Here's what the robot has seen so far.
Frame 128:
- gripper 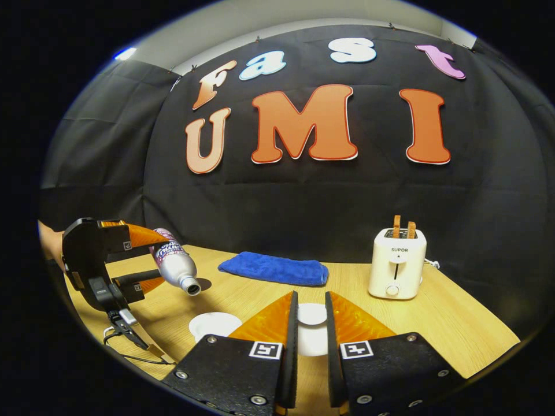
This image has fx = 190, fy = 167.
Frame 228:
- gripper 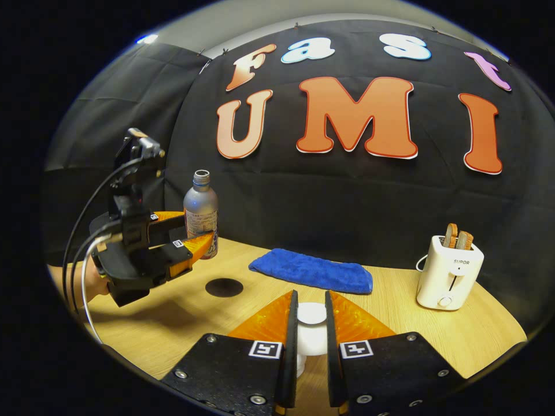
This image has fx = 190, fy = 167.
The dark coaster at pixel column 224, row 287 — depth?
42.5 centimeters
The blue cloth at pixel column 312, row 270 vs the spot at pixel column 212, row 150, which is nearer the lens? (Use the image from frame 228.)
the blue cloth at pixel column 312, row 270
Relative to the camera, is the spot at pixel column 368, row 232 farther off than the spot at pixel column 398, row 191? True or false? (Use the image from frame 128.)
true
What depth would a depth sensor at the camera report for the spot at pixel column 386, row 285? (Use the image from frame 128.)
31.1 centimeters
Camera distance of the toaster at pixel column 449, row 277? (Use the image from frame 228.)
21.2 centimeters
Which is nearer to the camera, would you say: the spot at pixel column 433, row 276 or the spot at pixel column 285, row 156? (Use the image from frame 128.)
the spot at pixel column 433, row 276
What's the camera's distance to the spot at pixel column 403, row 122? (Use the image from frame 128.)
39.7 centimeters
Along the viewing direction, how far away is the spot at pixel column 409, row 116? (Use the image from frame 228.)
36.1 centimeters
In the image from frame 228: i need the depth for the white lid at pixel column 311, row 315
10.8 centimeters
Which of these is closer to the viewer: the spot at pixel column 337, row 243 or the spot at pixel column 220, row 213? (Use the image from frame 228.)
the spot at pixel column 337, row 243
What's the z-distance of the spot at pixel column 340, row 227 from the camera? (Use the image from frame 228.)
55.1 centimeters
